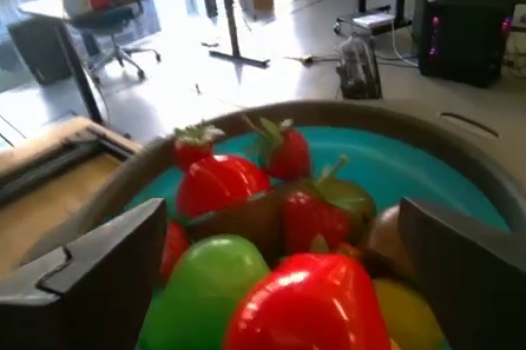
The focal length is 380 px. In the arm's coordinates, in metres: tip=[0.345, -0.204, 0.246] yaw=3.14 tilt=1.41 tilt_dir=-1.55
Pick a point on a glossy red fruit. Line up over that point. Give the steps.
Glossy red fruit: pixel (308, 315)
Going straight down, the gripper lands at: (303, 290)
Error right in the image ~ 0.001 m
Error up in the image ~ -0.009 m
Image right, in the arm's axes = (cos(yaw), sin(yaw)) = (cos(3.14), sin(3.14)) = (-1.000, 0.002)
Image up, in the arm's axes = (-sin(yaw), cos(yaw)) = (-0.002, -1.000)
Move = error right * image right + error up * image up = 0.001 * (-1.000, 0.002) + (-0.009) * (-0.002, -1.000) = (-0.001, 0.009) m
Goal = tip + move = (0.345, -0.204) + (-0.001, 0.009) = (0.344, -0.195) m
Length of the move = sqrt((-0.001)**2 + 0.009**2) = 0.009 m
Lined up already (within 0.02 m)? 0.009 < 0.02, so yes
